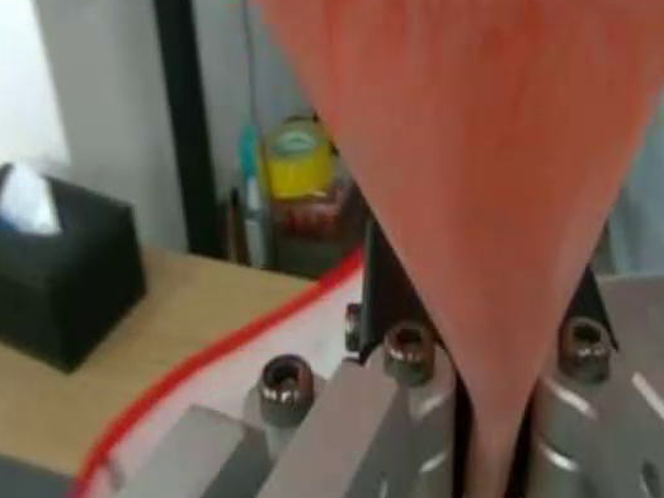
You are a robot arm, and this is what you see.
Q: Could you estimate how far the point at x=24, y=80 is from the camera? [centimeters] Round it. Leave out the unit.
A: 80
Q: Could you estimate how far the point at x=192, y=173 is from the camera? [centimeters] Round it. Leave out the unit.
A: 95
Q: Could you estimate how far the point at x=184, y=302 is from the camera? [centimeters] Round it. Leave out the unit.
A: 78
Q: Could you estimate how far the point at x=8, y=327 is from the camera? [centimeters] Round it. Leave out the unit.
A: 71
